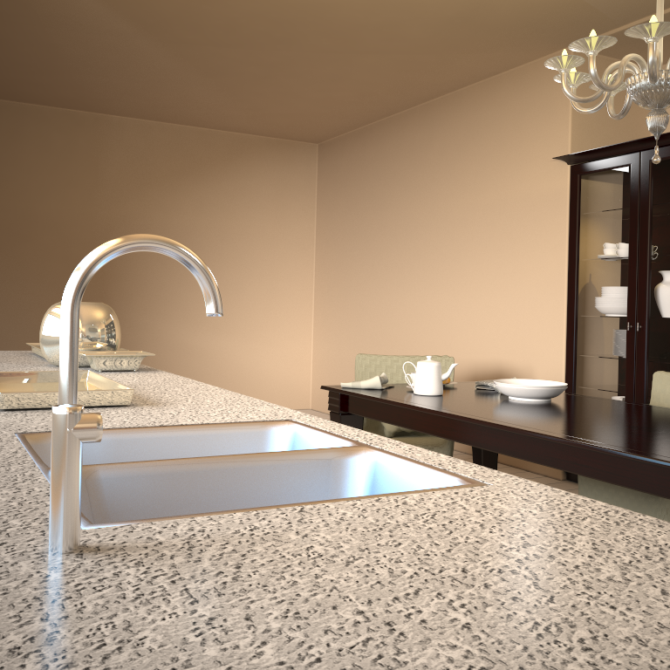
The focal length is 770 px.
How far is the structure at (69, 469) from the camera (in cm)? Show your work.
Endpoints: (78, 405), (70, 551)
Actual size ≈ 11.6 cm
Size in the image = √((78 − 70)² + (551 − 405)²) = 146 px
Depth = focal length × actual size ÷ size in the image = 770 × 11.6 ÷ 146 = 61.2 cm
